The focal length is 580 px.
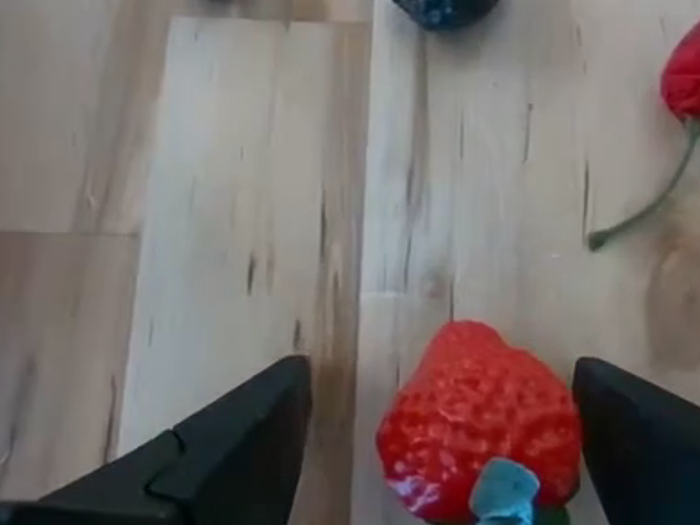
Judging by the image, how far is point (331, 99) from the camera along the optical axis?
0.410ft

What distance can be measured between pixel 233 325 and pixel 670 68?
103 millimetres

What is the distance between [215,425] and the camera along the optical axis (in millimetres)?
76

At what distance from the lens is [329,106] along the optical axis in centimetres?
12.5

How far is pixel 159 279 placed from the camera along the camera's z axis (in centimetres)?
11.7

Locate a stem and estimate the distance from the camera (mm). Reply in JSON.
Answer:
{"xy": [693, 152], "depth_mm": 118}

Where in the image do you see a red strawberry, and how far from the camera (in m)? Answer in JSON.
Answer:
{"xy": [475, 420], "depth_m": 0.086}

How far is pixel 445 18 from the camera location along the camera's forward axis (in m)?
0.117

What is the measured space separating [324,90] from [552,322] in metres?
0.068

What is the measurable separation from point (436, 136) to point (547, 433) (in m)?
0.065

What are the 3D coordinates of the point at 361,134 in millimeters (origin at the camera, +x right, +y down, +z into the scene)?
(3, -27, 123)

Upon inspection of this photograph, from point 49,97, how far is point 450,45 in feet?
0.282

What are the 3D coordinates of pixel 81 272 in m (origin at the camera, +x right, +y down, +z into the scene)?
(-0.053, 0.002, 0.119)

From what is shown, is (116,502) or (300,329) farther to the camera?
(300,329)

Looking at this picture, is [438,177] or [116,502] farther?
[438,177]

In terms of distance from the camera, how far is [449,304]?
4.46 inches

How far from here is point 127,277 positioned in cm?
11.8

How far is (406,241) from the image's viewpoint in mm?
117
